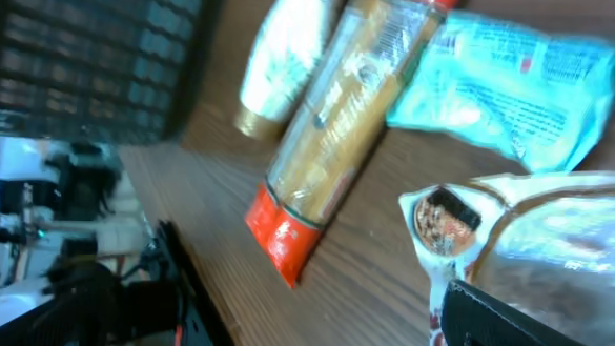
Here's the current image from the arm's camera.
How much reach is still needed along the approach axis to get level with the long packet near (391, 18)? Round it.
The remaining forward travel before the fingers are even with the long packet near (391, 18) is 0.20 metres.

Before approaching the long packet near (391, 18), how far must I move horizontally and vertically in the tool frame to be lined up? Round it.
The alignment correction needed for the long packet near (391, 18) in gripper coordinates is 0.08 metres right and 0.07 metres up.

